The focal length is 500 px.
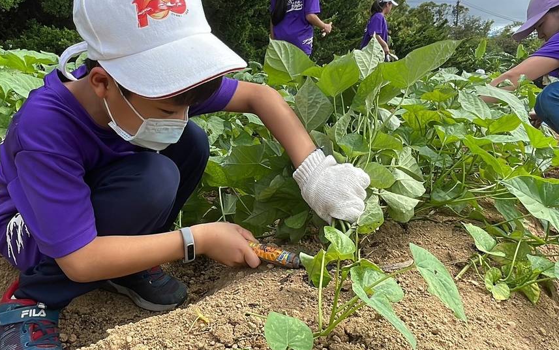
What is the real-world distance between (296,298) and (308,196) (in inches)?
9.2

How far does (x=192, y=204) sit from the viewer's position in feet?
4.46

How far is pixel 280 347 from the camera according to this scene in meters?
0.64

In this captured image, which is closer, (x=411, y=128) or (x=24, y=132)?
(x=24, y=132)

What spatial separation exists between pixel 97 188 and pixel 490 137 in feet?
2.83

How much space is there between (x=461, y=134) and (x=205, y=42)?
64 centimetres

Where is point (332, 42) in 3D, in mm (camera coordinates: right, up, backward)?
(823, 2042, -7510)

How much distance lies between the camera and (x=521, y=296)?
0.97 meters

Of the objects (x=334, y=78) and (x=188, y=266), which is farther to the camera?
(x=188, y=266)

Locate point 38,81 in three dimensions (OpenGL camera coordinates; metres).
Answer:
(-0.70, 0.27, -1.46)

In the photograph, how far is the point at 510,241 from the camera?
3.58ft

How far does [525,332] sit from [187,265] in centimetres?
81

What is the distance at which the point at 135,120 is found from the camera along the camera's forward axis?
95 cm

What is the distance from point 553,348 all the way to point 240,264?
605 mm

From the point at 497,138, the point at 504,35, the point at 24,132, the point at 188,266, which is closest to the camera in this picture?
the point at 24,132

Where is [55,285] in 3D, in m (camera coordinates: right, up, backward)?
(-0.46, -0.23, -1.05)

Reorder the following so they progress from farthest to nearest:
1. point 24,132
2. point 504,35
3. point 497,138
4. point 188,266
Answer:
point 504,35 > point 188,266 > point 497,138 > point 24,132

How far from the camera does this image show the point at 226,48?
911 millimetres

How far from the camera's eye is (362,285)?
2.43 ft

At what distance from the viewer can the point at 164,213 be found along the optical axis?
3.67 ft

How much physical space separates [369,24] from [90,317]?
4752 millimetres

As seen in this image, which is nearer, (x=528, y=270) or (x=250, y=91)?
(x=528, y=270)

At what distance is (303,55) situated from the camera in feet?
3.92
